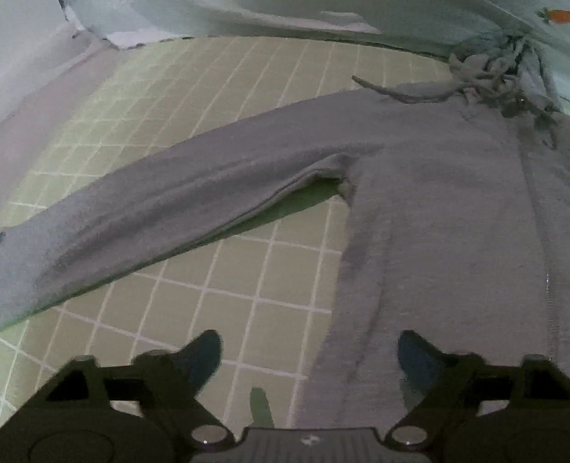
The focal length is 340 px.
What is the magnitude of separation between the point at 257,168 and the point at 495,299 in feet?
0.717

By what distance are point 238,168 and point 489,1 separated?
0.412 meters

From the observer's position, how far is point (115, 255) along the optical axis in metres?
0.252

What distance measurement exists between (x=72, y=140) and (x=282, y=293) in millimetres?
329

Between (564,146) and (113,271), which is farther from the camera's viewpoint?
(564,146)

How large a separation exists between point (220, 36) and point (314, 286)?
0.454m

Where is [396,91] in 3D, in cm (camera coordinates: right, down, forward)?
(12.5, -16.3, 34.9)

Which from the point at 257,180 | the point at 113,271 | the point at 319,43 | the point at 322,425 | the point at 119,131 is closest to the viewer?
the point at 322,425

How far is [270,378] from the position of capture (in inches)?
7.69

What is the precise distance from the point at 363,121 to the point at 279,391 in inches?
10.41

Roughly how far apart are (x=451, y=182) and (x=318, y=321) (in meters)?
0.171

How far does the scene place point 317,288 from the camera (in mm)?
230

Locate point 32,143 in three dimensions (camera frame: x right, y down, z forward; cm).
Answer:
(-35.4, -12.5, 35.9)

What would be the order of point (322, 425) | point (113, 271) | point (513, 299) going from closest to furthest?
point (322, 425), point (513, 299), point (113, 271)

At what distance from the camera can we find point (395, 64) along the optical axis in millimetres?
412

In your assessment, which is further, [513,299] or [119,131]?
[119,131]

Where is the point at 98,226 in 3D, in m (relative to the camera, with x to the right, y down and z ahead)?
(-0.166, -0.006, 0.266)

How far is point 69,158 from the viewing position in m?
0.328

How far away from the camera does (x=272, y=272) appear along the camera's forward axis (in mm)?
238

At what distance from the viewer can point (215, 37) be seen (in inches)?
18.87

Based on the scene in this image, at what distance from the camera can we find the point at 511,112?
0.991ft

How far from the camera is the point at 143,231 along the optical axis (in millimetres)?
264
